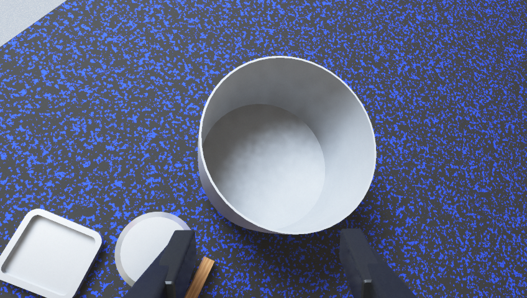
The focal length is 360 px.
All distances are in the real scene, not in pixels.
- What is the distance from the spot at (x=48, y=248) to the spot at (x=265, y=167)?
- 22.7 cm
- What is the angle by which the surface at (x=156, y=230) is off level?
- 0°
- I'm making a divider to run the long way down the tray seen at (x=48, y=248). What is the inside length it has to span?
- 6.1 cm
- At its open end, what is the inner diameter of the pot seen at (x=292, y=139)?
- 16.0 cm
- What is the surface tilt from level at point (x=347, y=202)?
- 87°
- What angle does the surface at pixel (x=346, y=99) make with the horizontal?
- 88°
